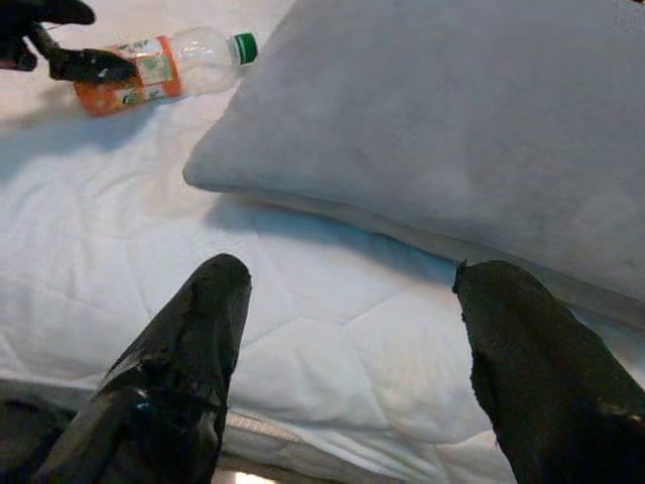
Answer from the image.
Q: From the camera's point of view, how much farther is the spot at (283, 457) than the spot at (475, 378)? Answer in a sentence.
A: The spot at (283, 457) sits deeper in the scene than the spot at (475, 378), by 27.5 cm.
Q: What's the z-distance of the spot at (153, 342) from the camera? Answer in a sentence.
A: The spot at (153, 342) lies at roughly 6.5 cm from the camera.
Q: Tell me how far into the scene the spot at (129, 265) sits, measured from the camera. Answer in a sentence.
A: In camera coordinates, the spot at (129, 265) has a depth of 30.8 cm.
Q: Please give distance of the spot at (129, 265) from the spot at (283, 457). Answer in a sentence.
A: The vector from the spot at (129, 265) to the spot at (283, 457) has a length of 21.5 cm.
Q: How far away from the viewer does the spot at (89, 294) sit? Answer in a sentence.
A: The depth at the spot at (89, 294) is 30.1 cm.
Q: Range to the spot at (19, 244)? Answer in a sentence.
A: The camera's distance to the spot at (19, 244) comes out to 31.4 cm.
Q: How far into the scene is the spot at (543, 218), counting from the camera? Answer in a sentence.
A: The depth of the spot at (543, 218) is 22.6 cm.
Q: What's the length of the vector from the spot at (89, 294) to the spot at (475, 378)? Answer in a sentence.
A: The actual distance between the spot at (89, 294) and the spot at (475, 378) is close to 29.4 cm.
